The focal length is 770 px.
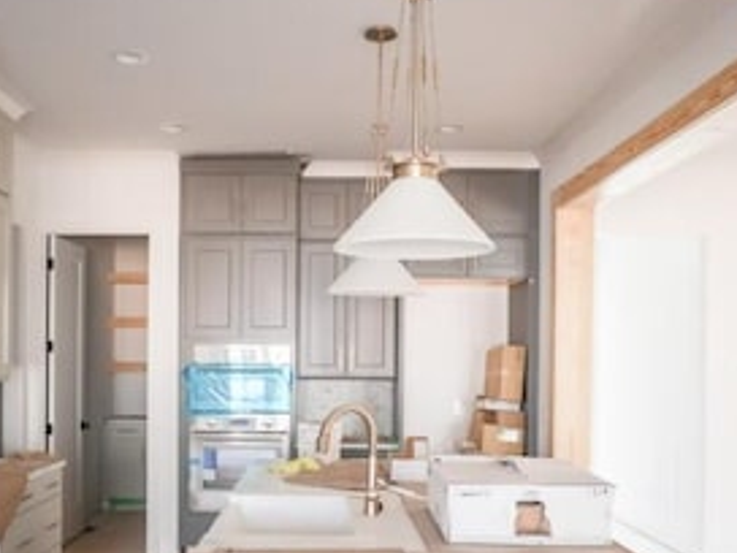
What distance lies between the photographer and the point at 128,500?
6.51 m

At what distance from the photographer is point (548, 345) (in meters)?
5.04

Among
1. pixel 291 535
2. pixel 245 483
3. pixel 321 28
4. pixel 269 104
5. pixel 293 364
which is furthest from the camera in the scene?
pixel 293 364

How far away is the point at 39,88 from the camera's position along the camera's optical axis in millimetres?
3984

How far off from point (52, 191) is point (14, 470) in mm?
2371

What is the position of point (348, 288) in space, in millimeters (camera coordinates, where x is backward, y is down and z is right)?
(-3253, 63, -101)

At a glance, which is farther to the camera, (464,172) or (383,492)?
(464,172)

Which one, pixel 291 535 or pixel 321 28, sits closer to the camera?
pixel 291 535

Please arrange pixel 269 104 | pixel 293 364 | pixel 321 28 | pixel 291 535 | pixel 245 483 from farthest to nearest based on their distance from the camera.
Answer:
pixel 293 364 > pixel 269 104 > pixel 321 28 > pixel 245 483 > pixel 291 535

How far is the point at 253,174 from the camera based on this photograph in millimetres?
5262

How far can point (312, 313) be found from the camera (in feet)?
17.0

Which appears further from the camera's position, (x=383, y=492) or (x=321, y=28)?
(x=321, y=28)

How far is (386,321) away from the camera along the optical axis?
524 cm

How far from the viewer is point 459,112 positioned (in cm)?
455

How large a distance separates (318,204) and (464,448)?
6.55 feet

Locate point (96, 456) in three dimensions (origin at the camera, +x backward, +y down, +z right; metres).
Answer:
(-6.24, 1.55, -2.35)

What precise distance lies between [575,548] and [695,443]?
12.8 feet

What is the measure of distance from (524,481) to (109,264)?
5.22 m

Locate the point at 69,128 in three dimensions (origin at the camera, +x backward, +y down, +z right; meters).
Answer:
(-4.69, -0.89, -1.86)

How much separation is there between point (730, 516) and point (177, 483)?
12.3 ft

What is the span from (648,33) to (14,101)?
3.15m

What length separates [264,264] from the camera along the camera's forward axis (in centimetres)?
517

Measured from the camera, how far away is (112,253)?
6.59 meters
